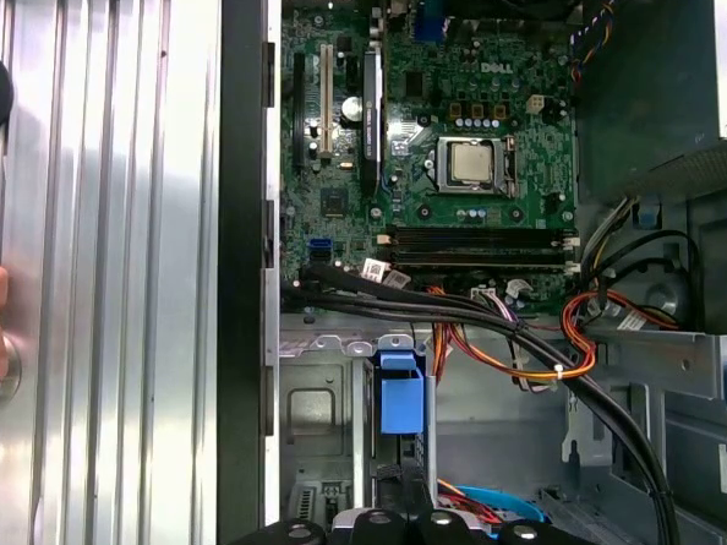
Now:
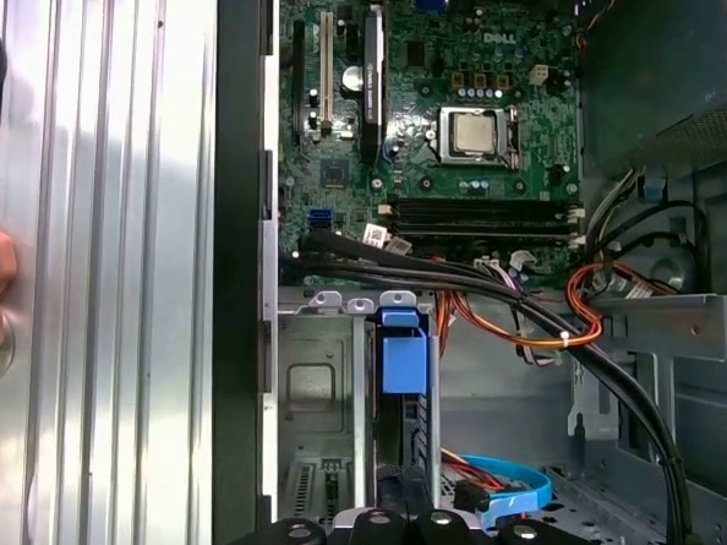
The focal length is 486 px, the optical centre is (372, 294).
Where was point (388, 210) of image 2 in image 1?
[387, 240]
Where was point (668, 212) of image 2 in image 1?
[662, 239]
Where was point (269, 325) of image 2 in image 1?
[272, 368]
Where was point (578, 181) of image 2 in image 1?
[573, 208]
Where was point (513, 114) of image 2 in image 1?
[509, 143]
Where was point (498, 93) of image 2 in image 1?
[495, 123]
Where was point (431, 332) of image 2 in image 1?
[428, 370]
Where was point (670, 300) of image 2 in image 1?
[660, 335]
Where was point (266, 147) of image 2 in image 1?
[267, 194]
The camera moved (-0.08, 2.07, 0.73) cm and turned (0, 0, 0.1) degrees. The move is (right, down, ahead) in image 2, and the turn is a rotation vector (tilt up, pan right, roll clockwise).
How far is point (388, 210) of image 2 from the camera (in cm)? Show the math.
Match in image 1: (387, 240)
Lens distortion: small
With the camera's turn undone = (387, 240) rotated by (0, 0, -0.1) degrees = (387, 240)
Disparity in y = 240 - 210 = 30 px
Pixels from centre = 240 - 294 = -54 px
Depth = (focal length * move down - pixels from centre * move ahead) / disparity = (486 * 2.07 - (-54) * 0.73) / 30 = (1006.02 - (-39.42)) / 30 = 1045.44 / 30 = 34.8 cm
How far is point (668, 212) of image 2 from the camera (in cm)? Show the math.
Match in image 1: (662, 239)
Lens distortion: small
With the camera's turn undone = (662, 239) rotated by (0, 0, -0.1) degrees = (662, 238)
Disparity in y = 238 - 212 = 26 px
Pixels from centre = 238 - 294 = -56 px
Depth = (focal length * move down - pixels from centre * move ahead) / disparity = (486 * 2.07 - (-56) * 0.73) / 26 = (1006.02 - (-40.88)) / 26 = 1046.9 / 26 = 40.3 cm
